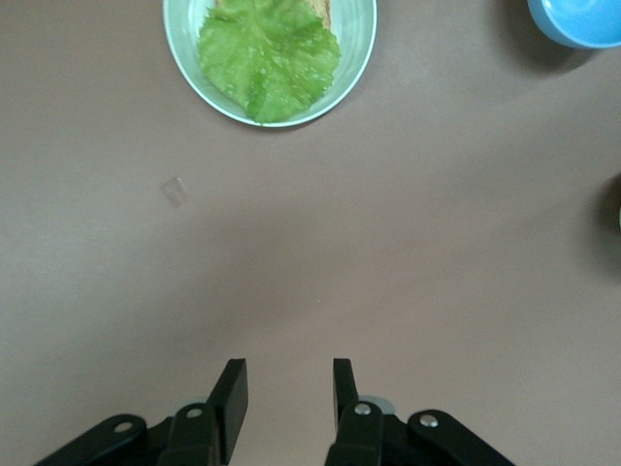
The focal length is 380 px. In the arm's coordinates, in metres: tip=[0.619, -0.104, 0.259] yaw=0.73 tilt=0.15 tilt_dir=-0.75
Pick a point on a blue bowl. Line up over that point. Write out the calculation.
Blue bowl: pixel (576, 23)
Spot straight below the gripper: (300, 236)
Offset right in the picture ≈ 0.278 m
Offset up in the picture ≈ 0.210 m
Picture right, in the arm's axes = (cos(yaw), sin(yaw)) = (cos(0.73), sin(0.73)) = (0.745, 0.667)
Picture up, in the arm's axes = (-sin(yaw), cos(yaw)) = (-0.667, 0.745)
Move = offset right × picture right + offset up × picture up = 0.278 × (0.745, 0.667) + 0.210 × (-0.667, 0.745) = (0.067, 0.342) m
New position = tip + move = (0.619, -0.104) + (0.067, 0.342) = (0.686, 0.238) m
Length of the move = √(0.067² + 0.342²) = 0.349 m
Lined up to begin with (within 0.02 m)? 0.349 ≥ 0.02, so no
